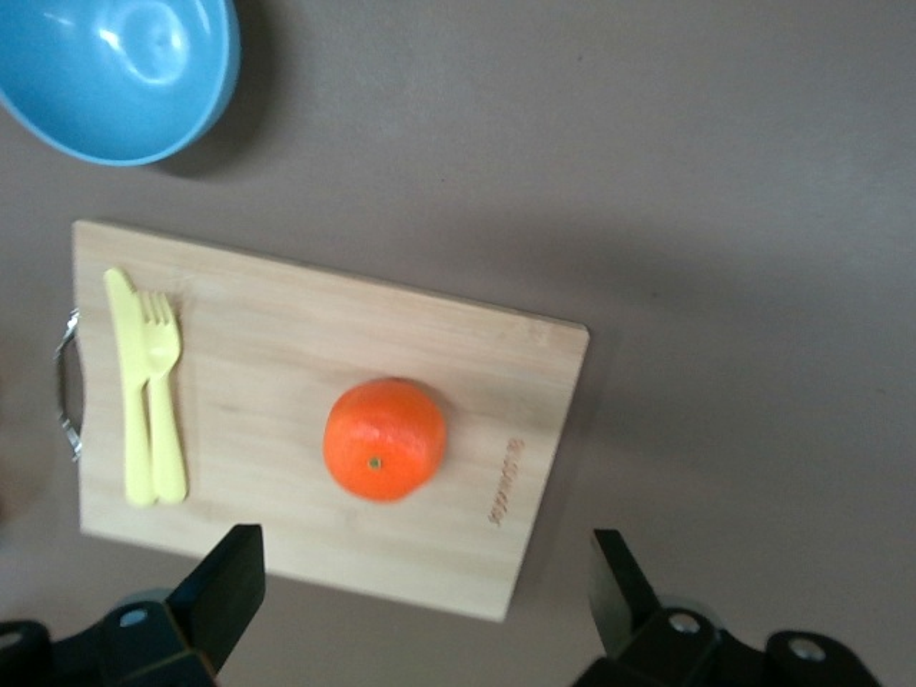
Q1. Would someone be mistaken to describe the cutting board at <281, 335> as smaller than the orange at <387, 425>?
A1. yes

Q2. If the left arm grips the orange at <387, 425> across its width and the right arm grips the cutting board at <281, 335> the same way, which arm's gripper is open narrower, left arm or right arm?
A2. left arm

